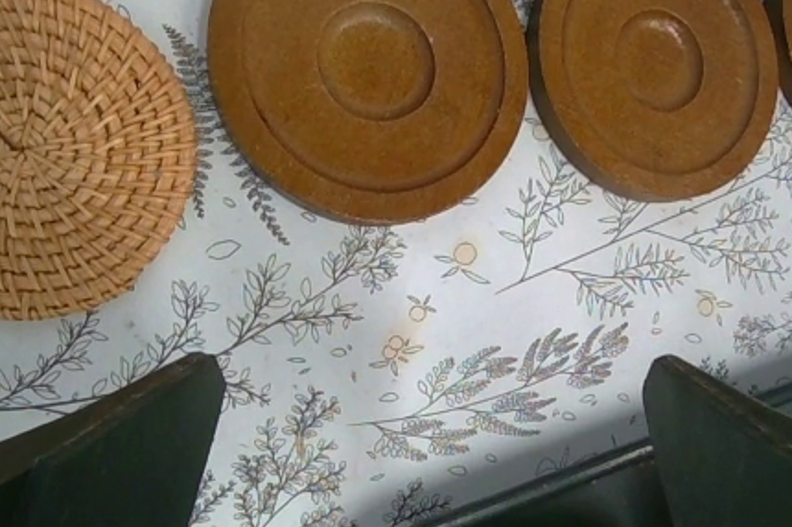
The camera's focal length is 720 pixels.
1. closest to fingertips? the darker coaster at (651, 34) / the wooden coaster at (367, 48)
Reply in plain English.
Nearer: the wooden coaster
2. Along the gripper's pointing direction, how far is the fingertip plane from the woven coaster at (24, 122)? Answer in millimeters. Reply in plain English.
85 mm more.
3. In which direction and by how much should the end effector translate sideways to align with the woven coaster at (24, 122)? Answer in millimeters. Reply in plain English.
That's 118 mm left.
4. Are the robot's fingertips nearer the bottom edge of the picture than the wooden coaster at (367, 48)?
Yes.
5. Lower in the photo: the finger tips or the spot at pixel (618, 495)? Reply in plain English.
The spot at pixel (618, 495) is lower in the photo.
